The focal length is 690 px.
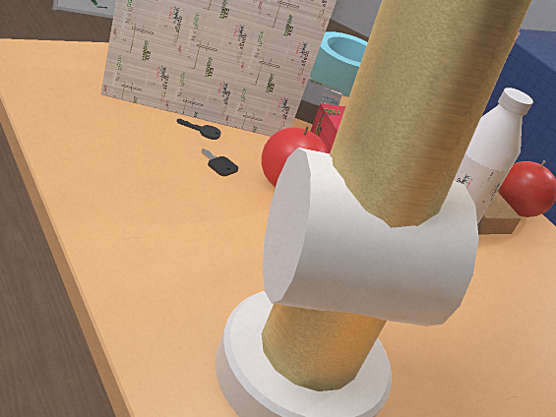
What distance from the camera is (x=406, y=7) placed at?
1.202 ft

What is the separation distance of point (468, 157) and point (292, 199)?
32.3 centimetres

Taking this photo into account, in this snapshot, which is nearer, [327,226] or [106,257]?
[327,226]

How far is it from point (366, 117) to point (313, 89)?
50.9cm

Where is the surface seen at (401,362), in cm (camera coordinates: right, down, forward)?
(10.5, 13.1, 59.1)

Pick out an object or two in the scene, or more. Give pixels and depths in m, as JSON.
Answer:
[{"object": "key", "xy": [204, 130], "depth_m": 0.784}]

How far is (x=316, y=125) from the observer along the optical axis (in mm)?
846

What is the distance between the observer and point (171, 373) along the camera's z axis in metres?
0.512

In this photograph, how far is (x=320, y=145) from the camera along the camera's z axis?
0.715 metres

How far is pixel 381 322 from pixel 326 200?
0.111m

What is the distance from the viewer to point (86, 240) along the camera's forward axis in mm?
595

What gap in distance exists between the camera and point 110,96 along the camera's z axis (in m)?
0.787

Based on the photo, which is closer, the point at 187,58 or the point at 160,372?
the point at 160,372

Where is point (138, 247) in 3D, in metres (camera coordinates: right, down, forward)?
(-0.123, 0.034, 0.607)

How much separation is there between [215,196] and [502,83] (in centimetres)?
202.2

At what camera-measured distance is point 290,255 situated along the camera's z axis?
0.419 metres

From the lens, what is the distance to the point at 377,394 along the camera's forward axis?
50.7cm

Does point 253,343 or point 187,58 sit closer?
point 253,343
